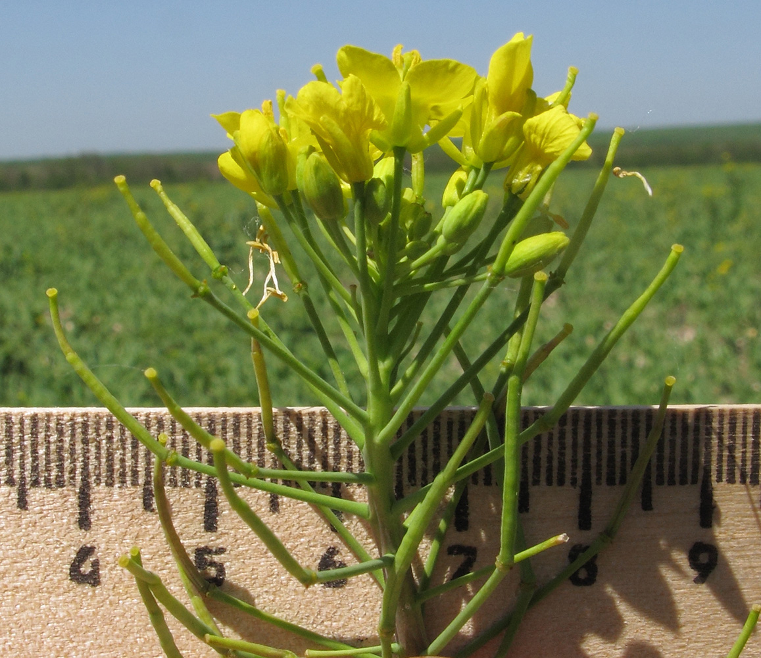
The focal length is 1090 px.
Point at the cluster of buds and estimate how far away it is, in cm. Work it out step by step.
Position in the image: (407, 121)
Endpoints: (221, 154), (587, 145)
Apparent size = sqrt((587 - 221)^2 + (154 - 145)^2) = 366 px
Real size ≈ 3.0 cm
Distance from the camera = focal length * real size / apparent size = 1090 * 3.0 / 366 = 8.9 cm
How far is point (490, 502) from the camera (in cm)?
11.7
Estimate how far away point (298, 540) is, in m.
0.118
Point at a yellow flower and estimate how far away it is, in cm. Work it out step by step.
Position in the image: (411, 93)
Endpoints: (336, 57), (460, 116)
Apparent size = sqrt((460 - 336)^2 + (116 - 57)^2) = 137 px
Real size ≈ 1.1 cm
Distance from the camera = focal length * real size / apparent size = 1090 * 1.1 / 137 = 8.8 cm
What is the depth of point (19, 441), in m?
0.117
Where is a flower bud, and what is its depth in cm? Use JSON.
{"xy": [264, 151], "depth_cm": 8.8}
